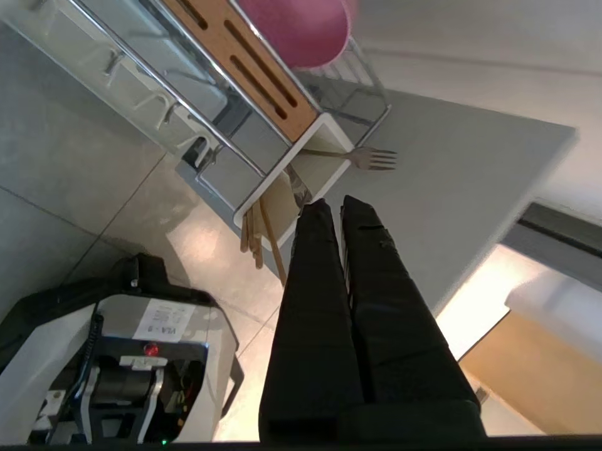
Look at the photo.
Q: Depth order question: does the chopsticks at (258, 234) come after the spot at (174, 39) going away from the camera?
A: yes
